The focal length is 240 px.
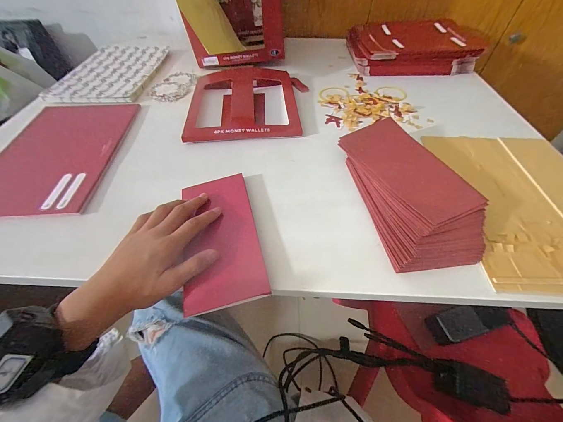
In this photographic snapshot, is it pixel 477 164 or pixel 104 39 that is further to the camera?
pixel 104 39

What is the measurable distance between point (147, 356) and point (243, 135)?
36.0cm

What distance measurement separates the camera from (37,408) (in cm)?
17.1

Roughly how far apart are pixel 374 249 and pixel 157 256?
0.23 metres

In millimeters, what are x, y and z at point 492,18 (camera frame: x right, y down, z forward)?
(586, -534, 669)

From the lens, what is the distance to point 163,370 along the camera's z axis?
32.6cm

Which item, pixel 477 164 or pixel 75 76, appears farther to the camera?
pixel 75 76

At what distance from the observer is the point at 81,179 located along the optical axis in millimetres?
338

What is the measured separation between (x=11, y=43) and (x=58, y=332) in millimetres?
914

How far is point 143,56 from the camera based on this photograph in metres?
0.59

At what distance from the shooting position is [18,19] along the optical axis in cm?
69.6

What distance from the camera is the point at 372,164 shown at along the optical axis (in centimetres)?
32.5

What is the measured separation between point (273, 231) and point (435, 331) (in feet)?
1.29

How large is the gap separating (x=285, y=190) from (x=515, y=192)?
12.04 inches

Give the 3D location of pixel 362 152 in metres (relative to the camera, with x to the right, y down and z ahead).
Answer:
(0.115, -0.083, 0.341)

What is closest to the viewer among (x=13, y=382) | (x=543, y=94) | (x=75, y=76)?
(x=13, y=382)

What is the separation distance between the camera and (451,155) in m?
0.37

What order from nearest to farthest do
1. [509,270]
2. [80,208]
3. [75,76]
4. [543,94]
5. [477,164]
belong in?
[509,270] → [80,208] → [477,164] → [75,76] → [543,94]

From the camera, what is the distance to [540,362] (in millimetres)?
430

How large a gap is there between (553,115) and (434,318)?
104.1cm

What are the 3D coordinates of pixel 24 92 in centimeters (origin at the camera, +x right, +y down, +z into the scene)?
(-64.0, -29.4, 60.1)

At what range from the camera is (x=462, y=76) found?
0.53 metres

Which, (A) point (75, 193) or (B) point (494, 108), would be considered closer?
(A) point (75, 193)
